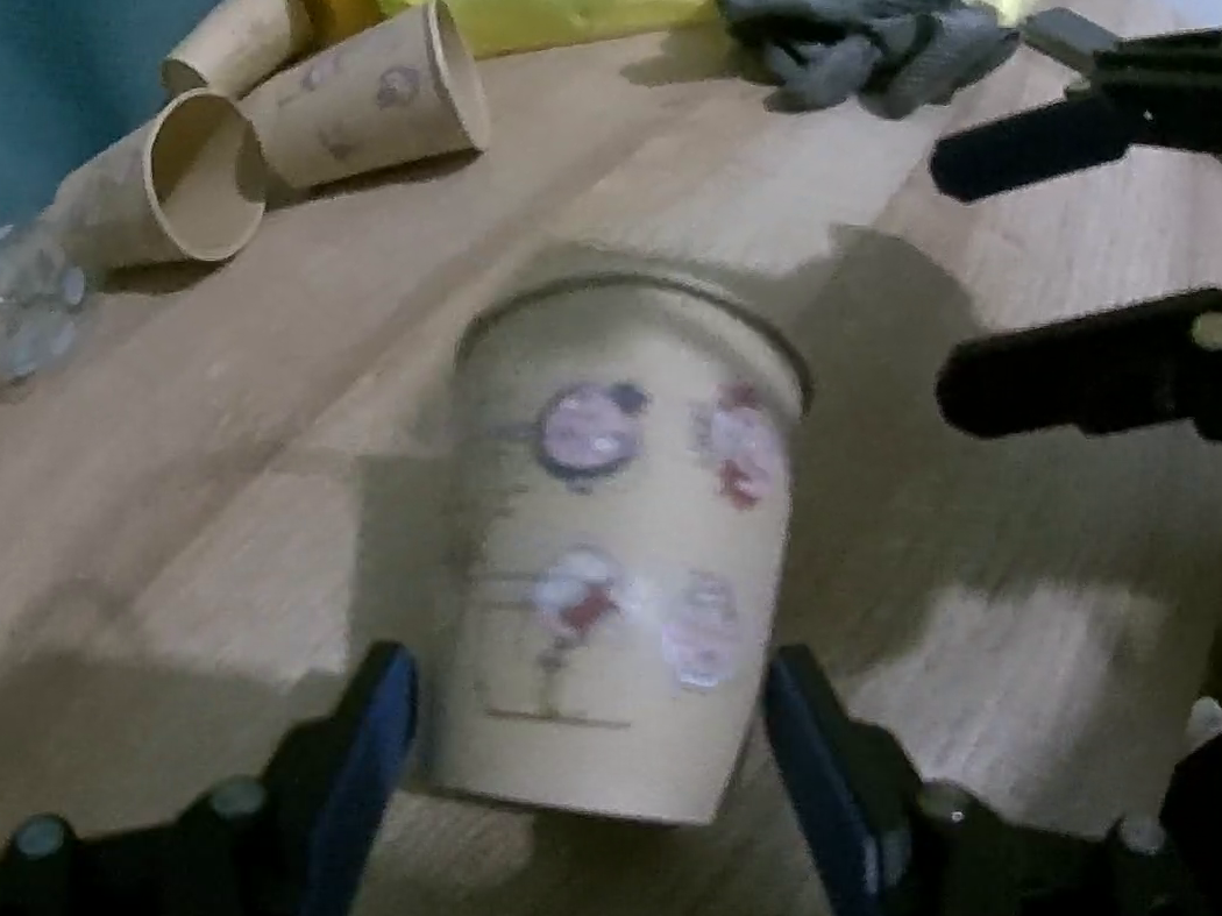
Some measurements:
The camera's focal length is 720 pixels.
From this photo, how wide is the tan paper cup at column 617, row 546? (in m)
0.055 metres
Say the depth of the tan paper cup at column 617, row 546. (in m)
0.099 metres
